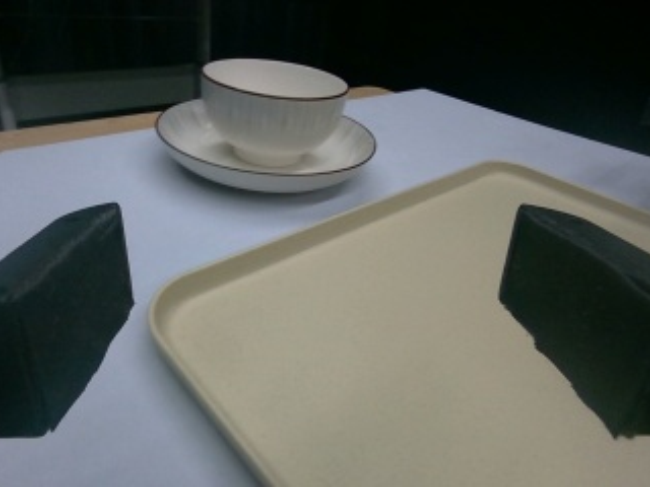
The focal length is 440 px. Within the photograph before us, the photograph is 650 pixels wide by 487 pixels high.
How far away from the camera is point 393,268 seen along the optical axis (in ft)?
0.890

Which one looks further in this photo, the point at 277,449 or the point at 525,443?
the point at 525,443

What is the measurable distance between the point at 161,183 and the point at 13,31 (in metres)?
1.544

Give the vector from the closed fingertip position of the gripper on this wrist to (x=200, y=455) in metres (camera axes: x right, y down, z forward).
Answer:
(-0.041, 0.081, 0.047)

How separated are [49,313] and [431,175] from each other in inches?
15.21

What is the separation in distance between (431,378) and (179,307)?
0.123 m

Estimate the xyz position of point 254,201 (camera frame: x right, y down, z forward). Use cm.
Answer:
(-5.2, -3.1, 32.2)

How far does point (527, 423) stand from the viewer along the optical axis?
0.191 metres

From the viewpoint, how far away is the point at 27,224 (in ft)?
0.822

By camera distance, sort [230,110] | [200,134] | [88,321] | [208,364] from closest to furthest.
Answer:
[88,321] < [208,364] < [230,110] < [200,134]

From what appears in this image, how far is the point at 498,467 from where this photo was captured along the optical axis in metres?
0.170

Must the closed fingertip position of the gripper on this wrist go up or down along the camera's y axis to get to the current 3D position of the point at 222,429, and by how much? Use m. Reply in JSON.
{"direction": "down", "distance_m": 0.071}

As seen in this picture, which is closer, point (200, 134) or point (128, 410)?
point (128, 410)

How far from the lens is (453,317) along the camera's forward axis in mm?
243

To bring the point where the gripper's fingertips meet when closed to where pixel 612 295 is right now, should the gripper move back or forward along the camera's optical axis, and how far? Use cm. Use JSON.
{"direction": "back", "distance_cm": 3.3}

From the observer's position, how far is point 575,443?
18.7 cm

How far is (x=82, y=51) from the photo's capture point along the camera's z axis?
156.5 cm

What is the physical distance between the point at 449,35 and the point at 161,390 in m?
1.010

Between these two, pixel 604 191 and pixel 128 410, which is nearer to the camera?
pixel 128 410

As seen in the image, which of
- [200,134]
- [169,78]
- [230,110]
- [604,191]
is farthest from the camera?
[169,78]

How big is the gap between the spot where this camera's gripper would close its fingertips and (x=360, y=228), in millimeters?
201

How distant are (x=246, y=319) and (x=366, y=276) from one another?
0.080m

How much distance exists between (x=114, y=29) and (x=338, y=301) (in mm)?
1796

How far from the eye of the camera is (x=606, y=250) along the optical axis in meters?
0.081

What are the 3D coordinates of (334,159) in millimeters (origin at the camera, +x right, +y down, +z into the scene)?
(7, -74, 391)

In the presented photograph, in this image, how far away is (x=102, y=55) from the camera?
63.84 inches

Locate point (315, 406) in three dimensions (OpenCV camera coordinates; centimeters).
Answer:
(-0.4, 6.6, 17.9)
